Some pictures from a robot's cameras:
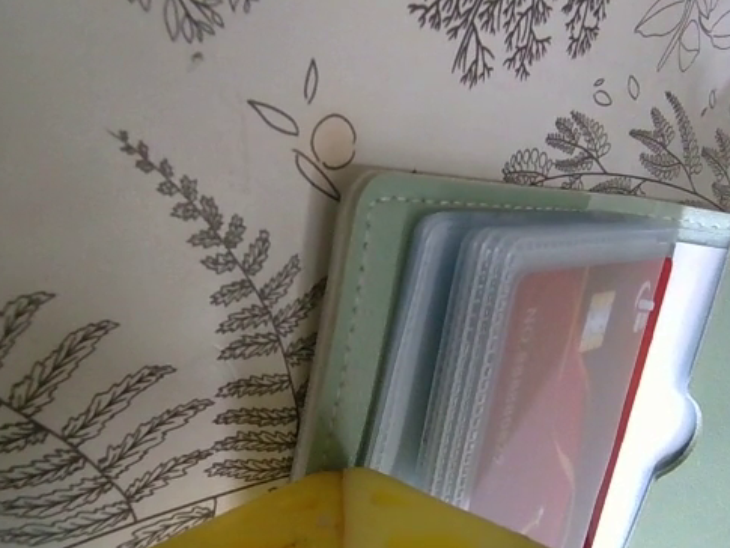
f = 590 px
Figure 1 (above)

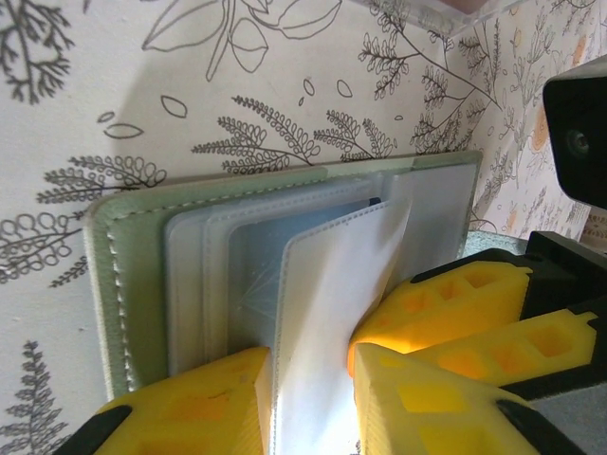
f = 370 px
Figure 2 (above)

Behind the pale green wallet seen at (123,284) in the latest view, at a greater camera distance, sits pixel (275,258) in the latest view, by 0.9 in.
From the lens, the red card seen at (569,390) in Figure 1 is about 4.4 in away.
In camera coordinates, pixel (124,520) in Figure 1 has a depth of 2.9 in.
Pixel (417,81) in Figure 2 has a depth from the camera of 4.8 in.
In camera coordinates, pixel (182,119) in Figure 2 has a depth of 2.8 in.
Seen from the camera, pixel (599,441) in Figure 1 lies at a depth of 4.8 in.
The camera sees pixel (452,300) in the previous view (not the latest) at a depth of 3.6 in.
